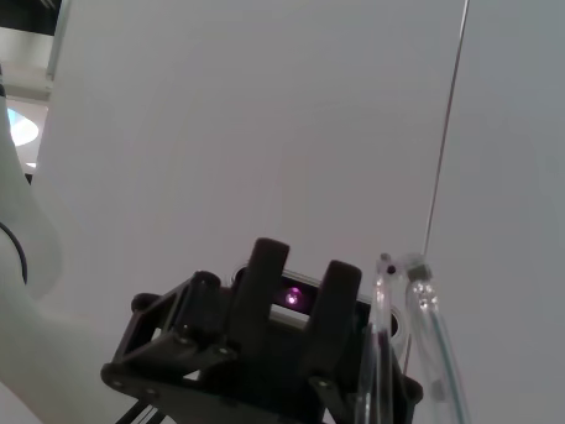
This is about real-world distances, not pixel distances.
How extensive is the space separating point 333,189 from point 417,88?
0.445ft

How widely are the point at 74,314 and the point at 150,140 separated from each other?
18.9cm

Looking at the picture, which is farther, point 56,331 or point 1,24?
point 1,24

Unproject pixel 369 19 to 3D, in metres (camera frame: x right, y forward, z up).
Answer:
(0.089, 0.774, 0.199)

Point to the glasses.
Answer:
(430, 393)

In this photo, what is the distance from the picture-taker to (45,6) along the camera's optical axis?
418.2 cm

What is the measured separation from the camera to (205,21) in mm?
775

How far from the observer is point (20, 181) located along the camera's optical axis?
0.426 m

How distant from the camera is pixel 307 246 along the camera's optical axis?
75.3cm

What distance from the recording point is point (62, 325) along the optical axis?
438 millimetres

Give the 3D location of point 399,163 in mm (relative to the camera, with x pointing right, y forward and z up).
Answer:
(120, 761, 49)

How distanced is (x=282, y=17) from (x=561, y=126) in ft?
1.001

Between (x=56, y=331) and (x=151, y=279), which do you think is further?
(x=151, y=279)

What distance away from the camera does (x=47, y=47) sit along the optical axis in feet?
13.644

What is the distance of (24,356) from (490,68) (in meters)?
0.547

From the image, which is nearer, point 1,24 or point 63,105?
point 63,105

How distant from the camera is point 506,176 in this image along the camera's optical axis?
758mm

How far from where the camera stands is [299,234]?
754 mm
